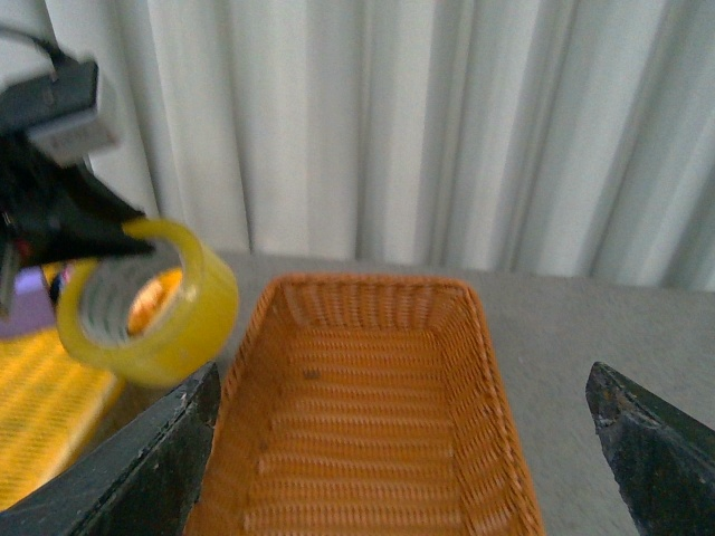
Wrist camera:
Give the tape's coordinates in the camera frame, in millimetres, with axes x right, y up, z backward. (-102, -35, -274)
